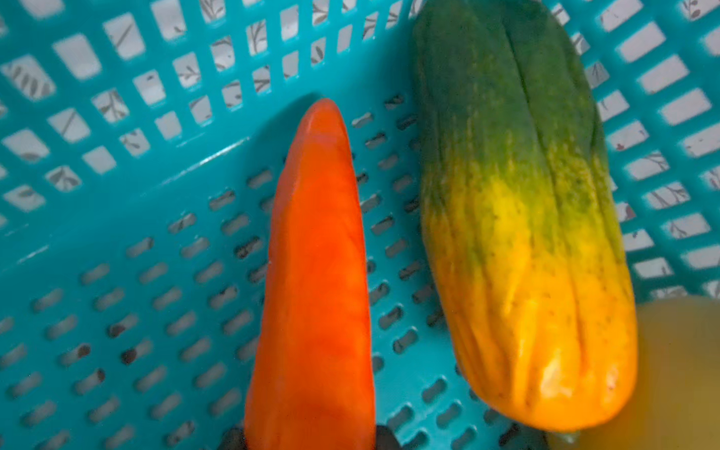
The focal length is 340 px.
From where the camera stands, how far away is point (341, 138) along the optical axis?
110 millimetres

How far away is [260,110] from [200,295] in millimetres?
60

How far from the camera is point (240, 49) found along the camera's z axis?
0.298 feet

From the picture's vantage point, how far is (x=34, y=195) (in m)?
0.079

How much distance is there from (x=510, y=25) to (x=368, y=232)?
0.073m

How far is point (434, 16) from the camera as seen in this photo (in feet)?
0.384

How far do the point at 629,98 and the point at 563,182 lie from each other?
4.8 centimetres

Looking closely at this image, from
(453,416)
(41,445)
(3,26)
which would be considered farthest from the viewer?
(453,416)

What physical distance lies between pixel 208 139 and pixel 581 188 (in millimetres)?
106

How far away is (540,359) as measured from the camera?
8.5 cm

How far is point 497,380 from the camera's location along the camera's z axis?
89 millimetres

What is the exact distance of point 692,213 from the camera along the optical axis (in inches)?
4.83

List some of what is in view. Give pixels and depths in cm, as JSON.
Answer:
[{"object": "teal basket", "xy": [8, 318], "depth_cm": 8.4}, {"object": "yellow potato", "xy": [692, 423], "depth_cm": 8.9}, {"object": "carrot", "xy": [314, 275], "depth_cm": 8.5}, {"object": "green-to-orange vegetable", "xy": [519, 223], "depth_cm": 8.9}]

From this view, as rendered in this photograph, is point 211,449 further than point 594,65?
No

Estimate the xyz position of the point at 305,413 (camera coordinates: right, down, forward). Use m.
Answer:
(-0.012, 0.038, 0.070)

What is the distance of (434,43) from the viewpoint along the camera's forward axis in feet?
0.379

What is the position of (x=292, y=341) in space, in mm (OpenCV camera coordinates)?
(-16, 26, 77)

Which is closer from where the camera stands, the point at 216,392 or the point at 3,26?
the point at 3,26
